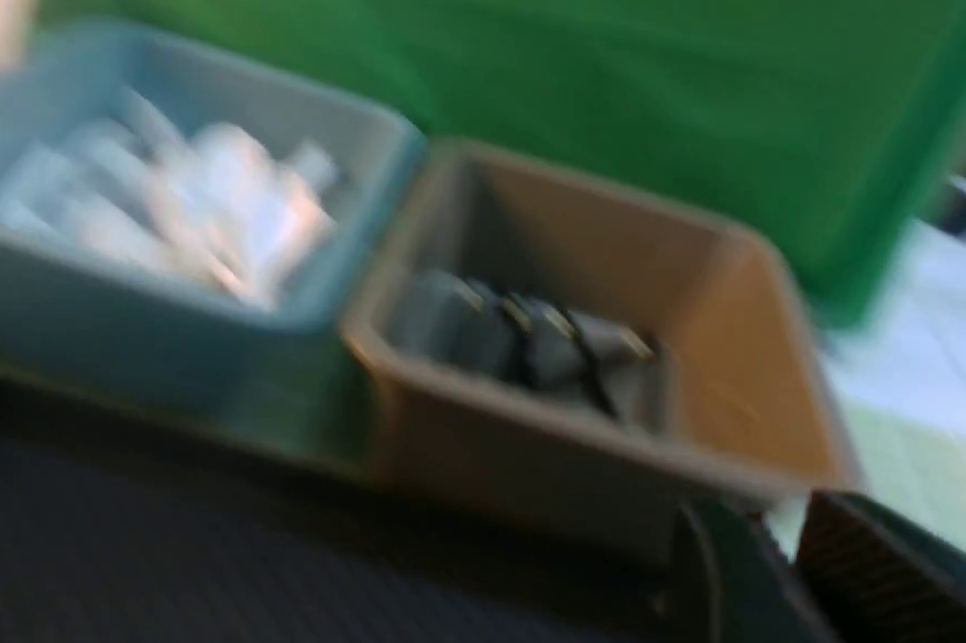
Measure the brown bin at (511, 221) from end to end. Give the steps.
Physical size ≈ 20.5 cm
Edge pixels: (359, 293), (843, 431)
Apparent size = √((843 - 359)² + (431 - 293)²) = 503 px
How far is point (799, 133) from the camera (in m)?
0.610
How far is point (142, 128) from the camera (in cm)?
59.2
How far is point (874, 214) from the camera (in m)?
0.627
